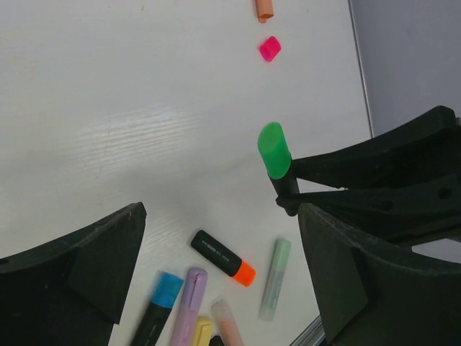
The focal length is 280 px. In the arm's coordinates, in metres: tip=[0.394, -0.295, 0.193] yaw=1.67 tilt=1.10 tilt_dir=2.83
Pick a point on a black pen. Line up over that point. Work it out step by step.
Black pen: pixel (155, 315)
Going straight down, the gripper lands at: (122, 203)
Gap right in the image ~ 0.033 m
Gap up in the image ~ -0.119 m
Image right, in the arm's axes = (cos(yaw), sin(yaw)) = (cos(1.67), sin(1.67)) = (-0.099, 0.995)
Image up, in the arm's axes = (-sin(yaw), cos(yaw)) = (-0.995, -0.099)
Move = gap right * image right + gap up * image up = 0.033 * (-0.099, 0.995) + (-0.119) * (-0.995, -0.099) = (0.115, 0.045) m
New position = tip + move = (0.394, -0.295) + (0.115, 0.045) = (0.509, -0.250) m
Distance to move = sqrt(0.115**2 + 0.045**2) = 0.123 m
Lined up before moving (within 0.02 m)? 0.123 >= 0.02, so no
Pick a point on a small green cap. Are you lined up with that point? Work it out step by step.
Small green cap: pixel (272, 147)
Going straight down, the gripper lands at: (122, 203)
Gap right in the image ~ 0.046 m
Gap up in the image ~ 0.038 m
Image right, in the arm's axes = (cos(yaw), sin(yaw)) = (cos(1.67), sin(1.67)) = (-0.099, 0.995)
Image up, in the arm's axes = (-sin(yaw), cos(yaw)) = (-0.995, -0.099)
Move = gap right * image right + gap up * image up = 0.046 * (-0.099, 0.995) + 0.038 * (-0.995, -0.099) = (-0.042, 0.042) m
New position = tip + move = (0.394, -0.295) + (-0.042, 0.042) = (0.352, -0.253) m
Distance to move = sqrt((-0.042)**2 + 0.042**2) = 0.059 m
Lined up (within 0.02 m)? 0.059 >= 0.02, so no
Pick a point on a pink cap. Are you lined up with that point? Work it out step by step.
Pink cap: pixel (271, 47)
Going straight down, the gripper lands at: (122, 203)
Gap right in the image ~ 0.200 m
Gap up in the image ~ 0.222 m
Image right, in the arm's axes = (cos(yaw), sin(yaw)) = (cos(1.67), sin(1.67)) = (-0.099, 0.995)
Image up, in the arm's axes = (-sin(yaw), cos(yaw)) = (-0.995, -0.099)
Move = gap right * image right + gap up * image up = 0.200 * (-0.099, 0.995) + 0.222 * (-0.995, -0.099) = (-0.241, 0.177) m
New position = tip + move = (0.394, -0.295) + (-0.241, 0.177) = (0.153, -0.118) m
Distance to move = sqrt((-0.241)**2 + 0.177**2) = 0.299 m
Lined up (within 0.02 m)? 0.299 >= 0.02, so no
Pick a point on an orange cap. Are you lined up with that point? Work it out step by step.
Orange cap: pixel (245, 275)
Going straight down, the gripper lands at: (122, 203)
Gap right in the image ~ 0.158 m
Gap up in the image ~ -0.099 m
Image right, in the arm's axes = (cos(yaw), sin(yaw)) = (cos(1.67), sin(1.67)) = (-0.099, 0.995)
Image up, in the arm's axes = (-sin(yaw), cos(yaw)) = (-0.995, -0.099)
Move = gap right * image right + gap up * image up = 0.158 * (-0.099, 0.995) + (-0.099) * (-0.995, -0.099) = (0.083, 0.167) m
New position = tip + move = (0.394, -0.295) + (0.083, 0.167) = (0.477, -0.128) m
Distance to move = sqrt(0.083**2 + 0.167**2) = 0.186 m
Lined up (within 0.02 m)? 0.186 >= 0.02, so no
